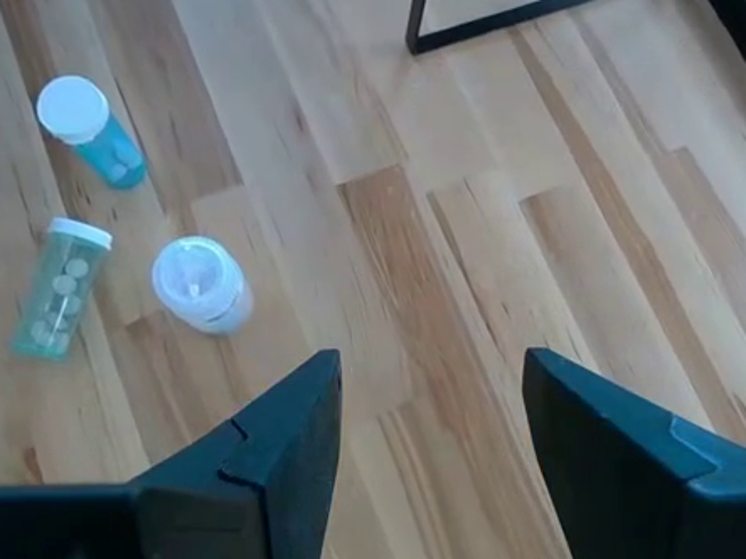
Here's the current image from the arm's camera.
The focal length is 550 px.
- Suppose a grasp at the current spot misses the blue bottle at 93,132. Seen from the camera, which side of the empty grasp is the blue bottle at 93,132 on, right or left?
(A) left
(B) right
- A
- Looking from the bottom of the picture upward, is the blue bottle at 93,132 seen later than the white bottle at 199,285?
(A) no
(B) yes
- B
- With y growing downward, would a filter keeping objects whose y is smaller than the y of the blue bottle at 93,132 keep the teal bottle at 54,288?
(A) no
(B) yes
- A
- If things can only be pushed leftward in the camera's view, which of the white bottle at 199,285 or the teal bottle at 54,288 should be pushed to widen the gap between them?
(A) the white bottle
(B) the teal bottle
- B
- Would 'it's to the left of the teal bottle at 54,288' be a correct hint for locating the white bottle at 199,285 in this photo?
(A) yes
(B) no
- B
